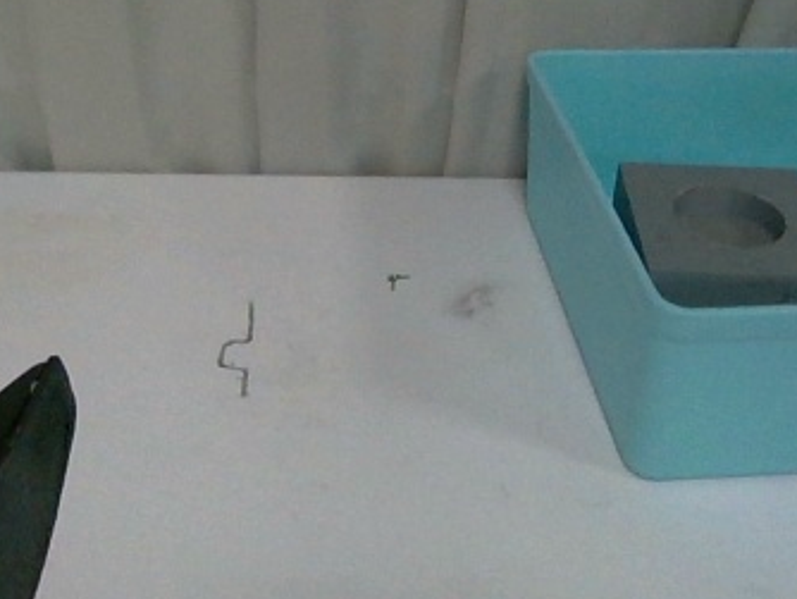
On the wrist cam picture, the box @ x=707, y=390 is away from where the fingers aim, vertically, by 0.191 metres down.
The camera is separated from the box @ x=707, y=390 by 0.372 metres.
To bring the tool in line with the box @ x=707, y=390, nudge it right.
